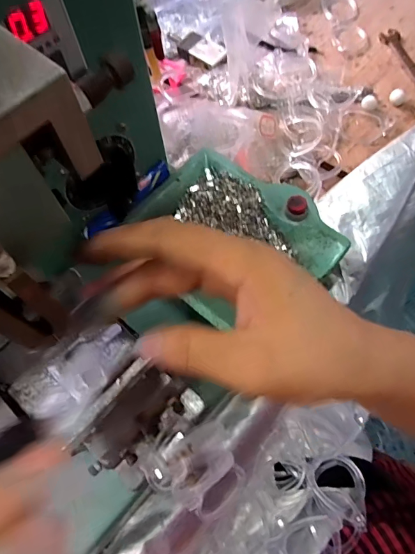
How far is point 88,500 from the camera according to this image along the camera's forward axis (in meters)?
0.34

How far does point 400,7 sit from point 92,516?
956mm

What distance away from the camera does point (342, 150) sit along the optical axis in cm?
55.7

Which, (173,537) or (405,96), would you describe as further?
(405,96)

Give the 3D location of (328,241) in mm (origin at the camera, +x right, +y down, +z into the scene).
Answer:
(119, -36, 402)

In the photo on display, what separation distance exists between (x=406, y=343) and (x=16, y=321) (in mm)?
182

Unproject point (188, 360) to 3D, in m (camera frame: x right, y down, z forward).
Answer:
(-0.009, 0.037, 0.185)

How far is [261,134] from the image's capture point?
516 millimetres

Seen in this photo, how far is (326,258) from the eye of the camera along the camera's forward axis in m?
0.40

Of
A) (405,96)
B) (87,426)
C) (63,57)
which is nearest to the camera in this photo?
(87,426)

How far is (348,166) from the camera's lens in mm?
538

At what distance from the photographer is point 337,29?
0.71 m

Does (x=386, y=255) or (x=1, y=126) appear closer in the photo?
(x=1, y=126)

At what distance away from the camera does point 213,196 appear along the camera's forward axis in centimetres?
43.5

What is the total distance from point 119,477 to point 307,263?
0.25 m

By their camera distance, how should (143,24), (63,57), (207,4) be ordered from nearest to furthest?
(63,57)
(143,24)
(207,4)

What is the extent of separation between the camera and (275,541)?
43.5 centimetres

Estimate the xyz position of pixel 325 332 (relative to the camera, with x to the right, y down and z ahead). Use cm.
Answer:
(5.2, 2.4, 18.0)

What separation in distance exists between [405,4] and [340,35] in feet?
0.72

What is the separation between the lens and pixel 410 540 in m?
0.42

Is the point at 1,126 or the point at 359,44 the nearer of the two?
the point at 1,126

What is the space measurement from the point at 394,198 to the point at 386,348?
34.3cm
